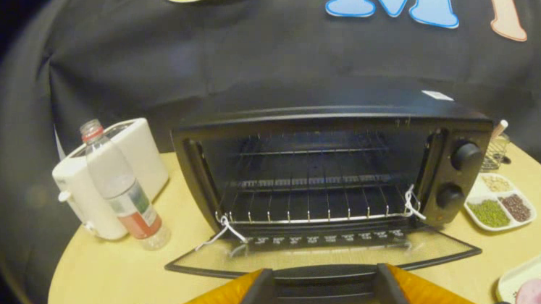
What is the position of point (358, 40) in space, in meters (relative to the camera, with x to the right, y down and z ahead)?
(0.188, -0.300, 0.454)

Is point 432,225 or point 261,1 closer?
point 432,225

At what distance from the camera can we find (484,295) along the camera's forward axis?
0.13 m

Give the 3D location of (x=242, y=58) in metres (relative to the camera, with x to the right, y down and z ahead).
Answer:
(-0.075, -0.249, 0.510)

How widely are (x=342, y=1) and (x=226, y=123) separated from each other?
45.5 cm

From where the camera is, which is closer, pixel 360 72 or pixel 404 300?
pixel 404 300

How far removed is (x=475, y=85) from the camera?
425mm

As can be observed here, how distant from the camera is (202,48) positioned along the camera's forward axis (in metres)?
0.50

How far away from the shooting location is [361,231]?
0.940 ft

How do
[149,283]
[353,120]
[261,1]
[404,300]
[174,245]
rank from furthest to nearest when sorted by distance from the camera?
[261,1], [174,245], [149,283], [353,120], [404,300]

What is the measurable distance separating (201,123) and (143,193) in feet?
0.64

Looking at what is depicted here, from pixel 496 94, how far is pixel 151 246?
94.6cm

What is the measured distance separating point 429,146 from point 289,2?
46.9cm

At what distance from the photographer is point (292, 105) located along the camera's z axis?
23.3 cm

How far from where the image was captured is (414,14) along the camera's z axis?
385mm

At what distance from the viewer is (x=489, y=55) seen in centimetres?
36.7

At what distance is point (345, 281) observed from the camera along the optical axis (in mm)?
129
